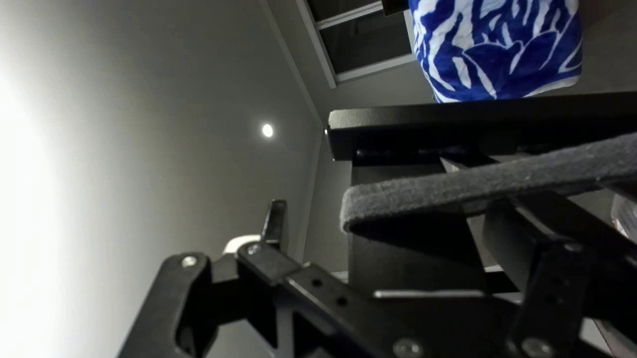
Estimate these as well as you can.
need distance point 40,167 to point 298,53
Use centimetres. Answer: ~347 centimetres
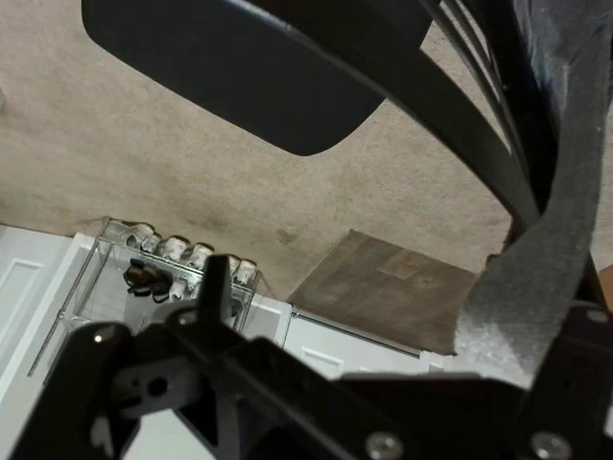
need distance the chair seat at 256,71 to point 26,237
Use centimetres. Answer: ~279 centimetres
